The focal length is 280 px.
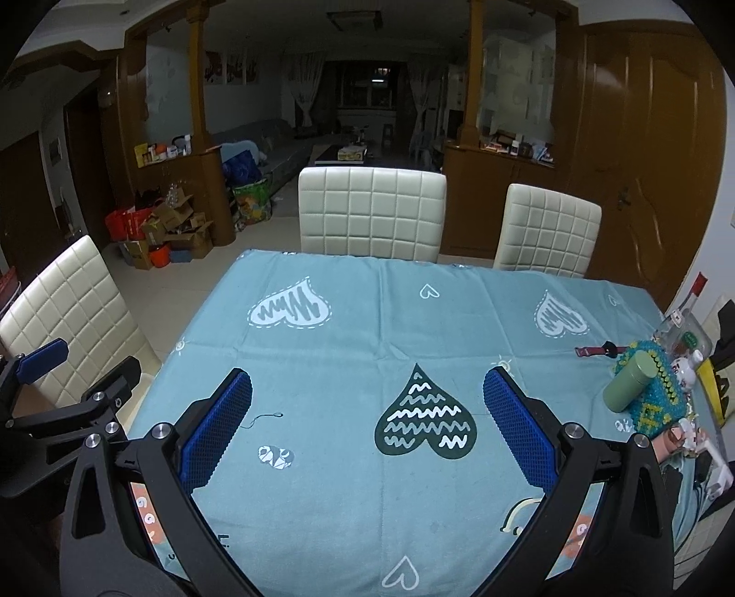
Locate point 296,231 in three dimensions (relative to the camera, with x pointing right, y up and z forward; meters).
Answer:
(-0.638, 0.575, 2.470)

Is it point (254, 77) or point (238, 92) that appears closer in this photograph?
point (238, 92)

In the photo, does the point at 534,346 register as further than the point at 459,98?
No

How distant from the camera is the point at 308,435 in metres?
0.352

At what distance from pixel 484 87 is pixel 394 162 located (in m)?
2.965

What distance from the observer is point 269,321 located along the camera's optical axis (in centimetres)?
52.3

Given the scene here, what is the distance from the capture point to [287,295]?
58.4 centimetres

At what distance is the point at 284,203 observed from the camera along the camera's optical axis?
301.7cm

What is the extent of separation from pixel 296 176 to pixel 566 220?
3.869m

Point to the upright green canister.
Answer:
[627, 383]

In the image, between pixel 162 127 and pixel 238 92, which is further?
pixel 238 92

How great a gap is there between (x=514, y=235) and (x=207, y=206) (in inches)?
88.66

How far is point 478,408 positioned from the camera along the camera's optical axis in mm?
386

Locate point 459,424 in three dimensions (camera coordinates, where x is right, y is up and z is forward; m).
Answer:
(0.136, -0.189, 0.368)

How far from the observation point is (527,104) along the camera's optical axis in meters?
1.546

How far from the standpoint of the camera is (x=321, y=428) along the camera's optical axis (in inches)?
14.25

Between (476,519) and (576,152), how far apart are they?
214.3 cm

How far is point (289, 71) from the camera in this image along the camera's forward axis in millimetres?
4321

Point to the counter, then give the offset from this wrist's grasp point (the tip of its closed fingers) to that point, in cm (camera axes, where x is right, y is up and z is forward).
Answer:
[349,321], offset (-3.3, -1.4, 40.0)
